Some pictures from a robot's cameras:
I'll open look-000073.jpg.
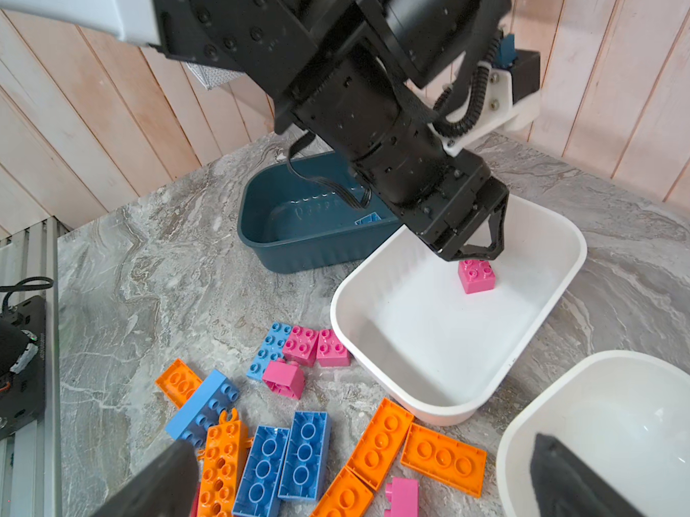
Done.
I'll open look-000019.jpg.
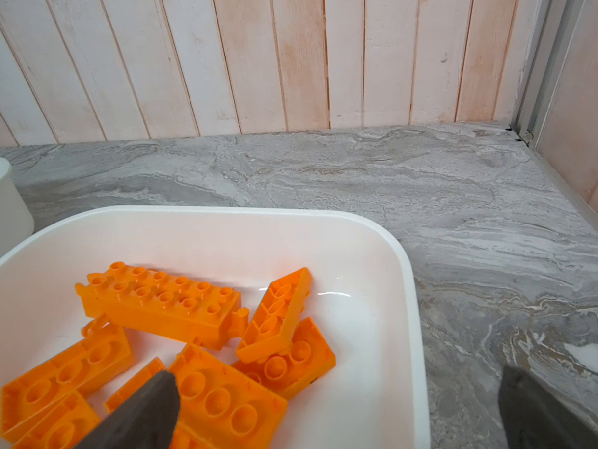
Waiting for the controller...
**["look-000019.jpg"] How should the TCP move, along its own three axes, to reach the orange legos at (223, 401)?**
left 5.5 centimeters, then down 7.5 centimeters, then forward 4.6 centimeters

